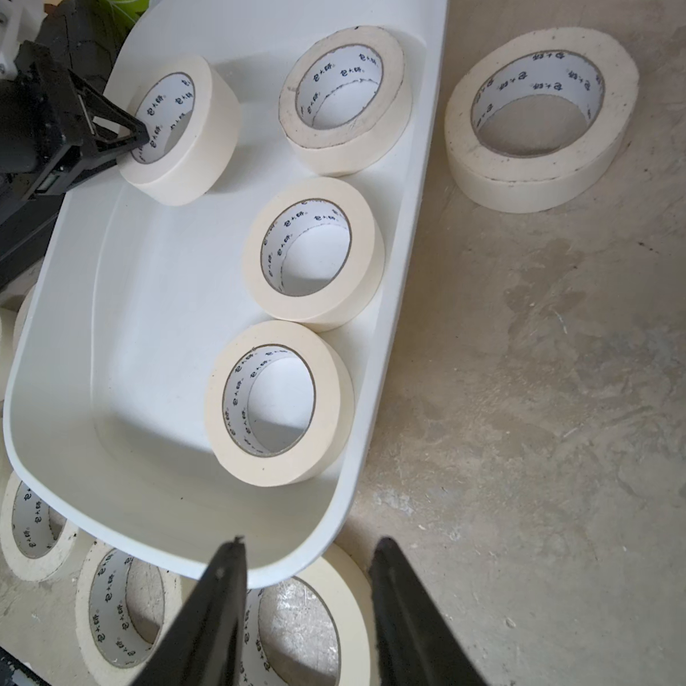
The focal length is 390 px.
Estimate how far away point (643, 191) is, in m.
0.261
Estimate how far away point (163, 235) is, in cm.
43.2
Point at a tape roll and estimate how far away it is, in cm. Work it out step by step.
Location: (571, 63)
Endpoints: (534, 31), (551, 206)
Span in the image = sqrt((551 - 534)^2 + (206 - 31)^2) = 176 px
Physical span ≈ 12.2 cm
Depth = focal length * physical span / span in the image = 390 * 12.2 / 176 = 27.0 cm
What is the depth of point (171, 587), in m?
0.291
